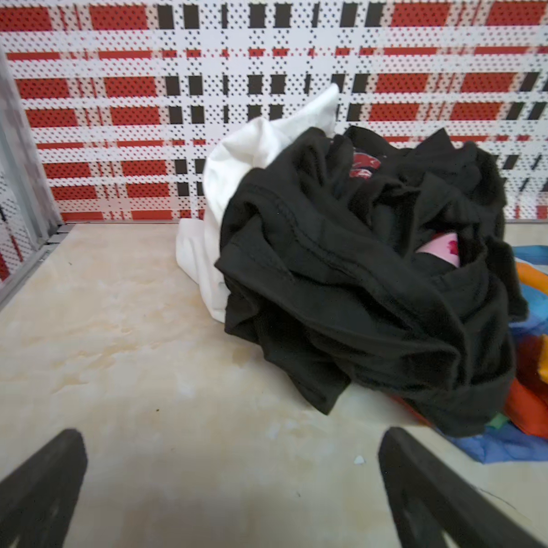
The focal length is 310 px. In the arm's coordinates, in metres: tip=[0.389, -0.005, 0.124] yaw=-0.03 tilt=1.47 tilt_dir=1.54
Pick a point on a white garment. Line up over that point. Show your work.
White garment: at (254, 145)
Going straight down, the gripper lands: below the image
Gap right in the image ≈ 0.022 m
Gap up in the image ≈ 0.180 m
Image right, in the arm's axes = (cos(yaw), sin(yaw)) = (cos(-0.03), sin(-0.03)) = (1.000, -0.030)
Image up, in the arm's axes = (-sin(yaw), cos(yaw)) = (0.030, 1.000)
Move = gap right × image right + gap up × image up = 0.022 × (1.000, -0.030) + 0.180 × (0.030, 1.000) = (0.027, 0.179) m
Goal = tip + move = (0.389, -0.005) + (0.027, 0.179) = (0.416, 0.174) m
Length of the move = √(0.027² + 0.179²) = 0.181 m
Lined up to begin with (within 0.02 m)? 0.181 ≥ 0.02, so no
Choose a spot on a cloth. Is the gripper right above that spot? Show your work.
Cloth: at (351, 307)
Going straight down, the gripper lands: below the image
Gap right in the image ≈ 0.056 m
Gap up in the image ≈ 0.056 m
Image right, in the arm's axes = (cos(yaw), sin(yaw)) = (cos(-0.03), sin(-0.03)) = (1.000, -0.030)
Image up, in the arm's axes = (-sin(yaw), cos(yaw)) = (0.030, 1.000)
Move = gap right × image right + gap up × image up = 0.056 × (1.000, -0.030) + 0.056 × (0.030, 1.000) = (0.058, 0.054) m
Goal = tip + move = (0.389, -0.005) + (0.058, 0.054) = (0.447, 0.049) m
Length of the move = √(0.058² + 0.054²) = 0.079 m
Lined up (within 0.02 m)? 0.079 ≥ 0.02, so no
